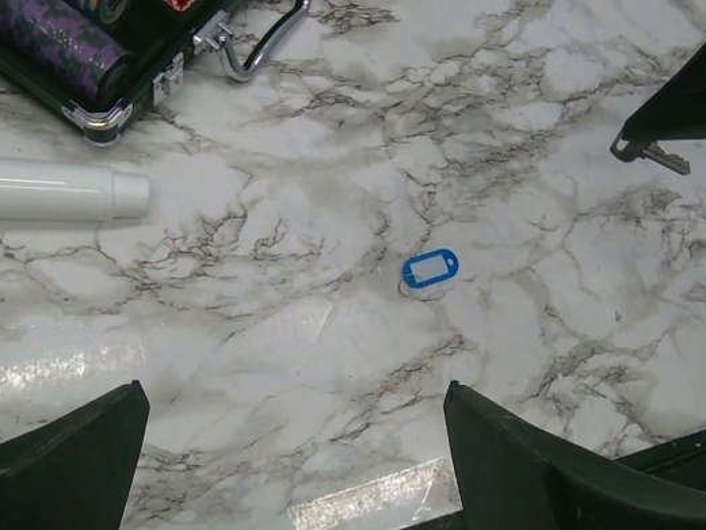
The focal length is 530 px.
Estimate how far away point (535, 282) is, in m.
0.420
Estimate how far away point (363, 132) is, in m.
0.394
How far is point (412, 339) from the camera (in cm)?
37.6
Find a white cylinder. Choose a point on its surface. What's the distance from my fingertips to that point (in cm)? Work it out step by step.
Where the fingertips would meet: at (293, 398), depth ≈ 14.9 cm
White cylinder: at (8, 201), depth ≈ 28.6 cm
Forward = object depth − fingertip depth = 28.6 − 14.9 = 13.7 cm
Right of the fingertips ≈ -16.1 cm
Down from the fingertips ≈ -9.0 cm
Total distance = √(forward² + right² + down²) = √(13.7² + (-16.1)² + (-9.0)²) = 23.0 cm
